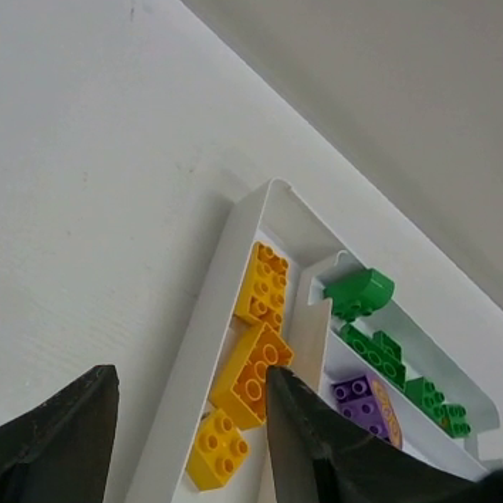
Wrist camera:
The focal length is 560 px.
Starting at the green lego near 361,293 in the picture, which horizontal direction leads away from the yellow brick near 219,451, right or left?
right
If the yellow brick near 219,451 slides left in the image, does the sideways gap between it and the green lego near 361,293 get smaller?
no
